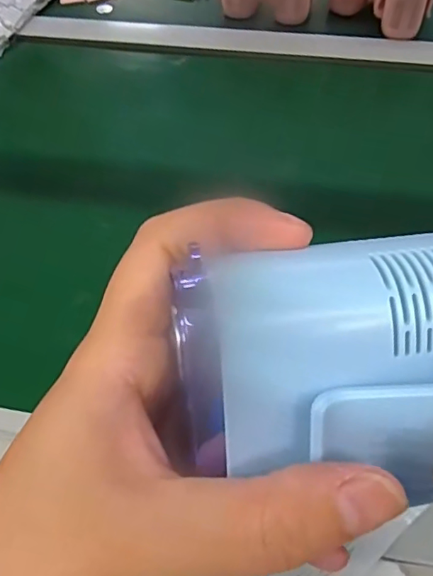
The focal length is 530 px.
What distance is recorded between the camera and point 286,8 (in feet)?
1.84

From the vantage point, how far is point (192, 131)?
62.6cm

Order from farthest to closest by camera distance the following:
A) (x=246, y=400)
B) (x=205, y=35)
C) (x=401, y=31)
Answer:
1. (x=205, y=35)
2. (x=401, y=31)
3. (x=246, y=400)

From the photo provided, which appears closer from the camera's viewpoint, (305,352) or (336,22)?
(305,352)

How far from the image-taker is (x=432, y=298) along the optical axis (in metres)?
0.11

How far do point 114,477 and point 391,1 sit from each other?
0.57 metres

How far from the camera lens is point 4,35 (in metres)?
0.58

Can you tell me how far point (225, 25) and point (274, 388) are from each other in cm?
59.9

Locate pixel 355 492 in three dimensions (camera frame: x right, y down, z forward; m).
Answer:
(0.025, 0.037, 0.098)

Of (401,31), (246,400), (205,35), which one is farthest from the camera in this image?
(205,35)

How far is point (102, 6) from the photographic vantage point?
24.79 inches

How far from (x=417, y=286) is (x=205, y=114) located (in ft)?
1.80

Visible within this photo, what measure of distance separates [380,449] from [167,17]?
0.63 meters

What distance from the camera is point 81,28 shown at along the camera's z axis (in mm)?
611

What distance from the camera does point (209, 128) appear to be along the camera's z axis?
623mm

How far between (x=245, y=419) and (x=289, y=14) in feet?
1.84

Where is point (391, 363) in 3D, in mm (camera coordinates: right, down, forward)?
(36, 15, 108)

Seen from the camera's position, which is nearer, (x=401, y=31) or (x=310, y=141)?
(x=401, y=31)

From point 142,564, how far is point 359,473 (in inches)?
1.78

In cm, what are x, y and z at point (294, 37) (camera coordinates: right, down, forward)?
(8.6, -27.4, 58.3)

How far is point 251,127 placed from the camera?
0.61 metres

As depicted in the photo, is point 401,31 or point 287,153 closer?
point 401,31

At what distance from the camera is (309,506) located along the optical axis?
9.8 centimetres
